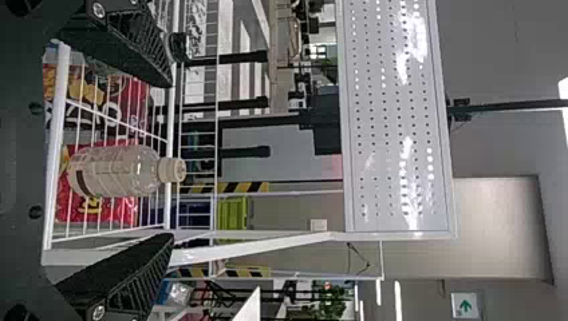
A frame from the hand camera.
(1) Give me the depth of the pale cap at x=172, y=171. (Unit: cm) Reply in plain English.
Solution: The range from the camera to the pale cap at x=172, y=171 is 34.2 centimeters.
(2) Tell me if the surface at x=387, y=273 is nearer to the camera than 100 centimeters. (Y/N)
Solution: N
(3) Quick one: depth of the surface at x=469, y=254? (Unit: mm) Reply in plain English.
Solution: The estimated depth of the surface at x=469, y=254 from the camera is 1945 millimeters.
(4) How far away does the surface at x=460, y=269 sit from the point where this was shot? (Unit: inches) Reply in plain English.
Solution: The z-distance from the camera to the surface at x=460, y=269 is 76.3 inches.
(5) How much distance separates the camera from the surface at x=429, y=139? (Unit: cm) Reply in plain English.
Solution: From the viewpoint of this photo, the surface at x=429, y=139 is 52.4 centimeters away.
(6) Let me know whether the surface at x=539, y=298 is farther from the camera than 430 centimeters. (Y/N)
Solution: N
